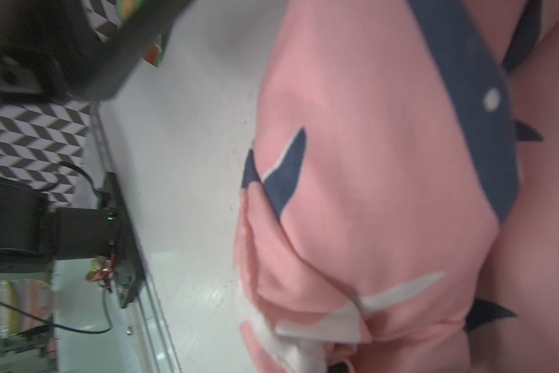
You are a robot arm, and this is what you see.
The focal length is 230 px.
What movement along the gripper's own three axes takes its tips to the shorts near x=373, y=180 in cm?
right by 1.8 centimeters; up by 6.9 centimeters; back by 0.8 centimeters
